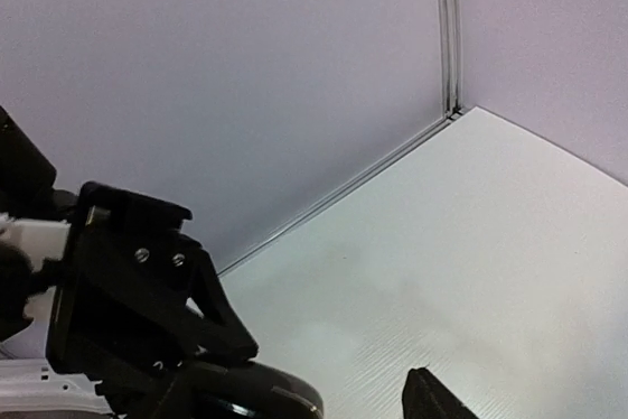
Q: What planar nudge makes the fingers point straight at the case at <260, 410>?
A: 1.0cm to the left, then 0.5cm down
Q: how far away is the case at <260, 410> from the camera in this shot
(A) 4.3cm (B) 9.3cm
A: B
